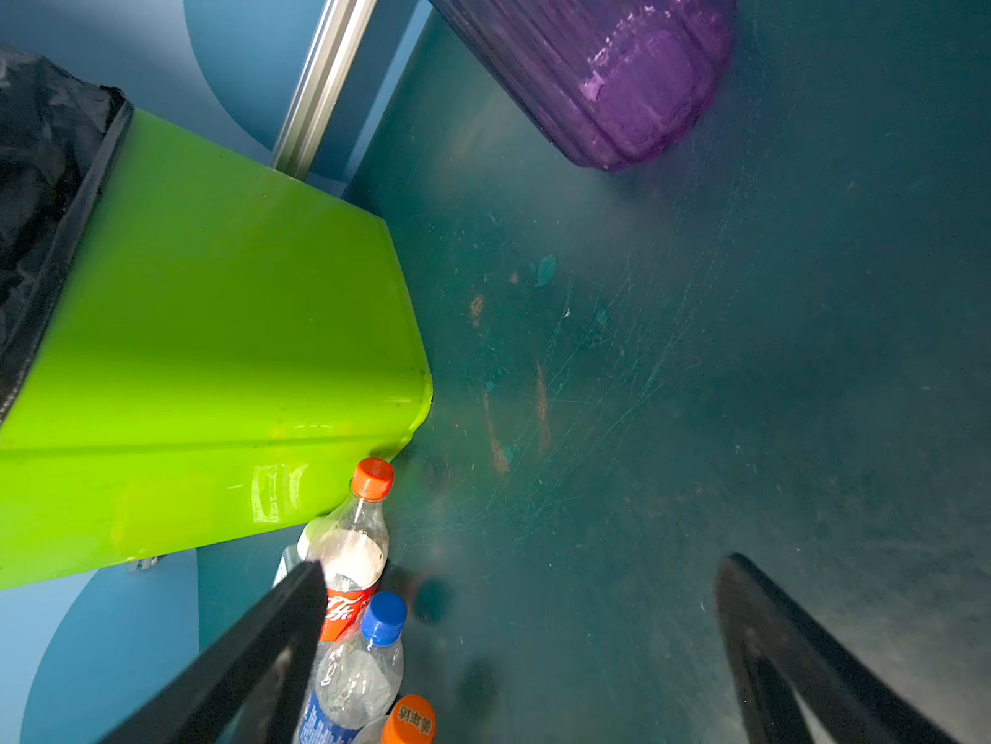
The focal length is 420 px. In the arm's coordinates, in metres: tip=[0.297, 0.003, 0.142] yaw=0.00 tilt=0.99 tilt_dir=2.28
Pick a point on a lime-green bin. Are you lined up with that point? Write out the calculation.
Lime-green bin: pixel (229, 367)
Where the gripper would land, going straight down: (709, 510)
Offset right in the image: about -0.204 m
Offset up in the image: about 0.068 m
Image right, in the arm's axes = (cos(yaw), sin(yaw)) = (cos(0.00), sin(0.00)) = (1.000, 0.000)
Image up, in the arm's axes = (-sin(yaw), cos(yaw)) = (0.000, 1.000)
Move = offset right * image right + offset up * image up = -0.204 * (1.000, 0.000) + 0.068 * (0.000, 1.000) = (-0.204, 0.068) m
Target = tip + move = (0.297, 0.003) + (-0.204, 0.068) = (0.093, 0.071) m
Length of the move = sqrt((-0.204)^2 + 0.068^2) = 0.215 m
Lined up (within 0.02 m)? 0.215 >= 0.02, so no
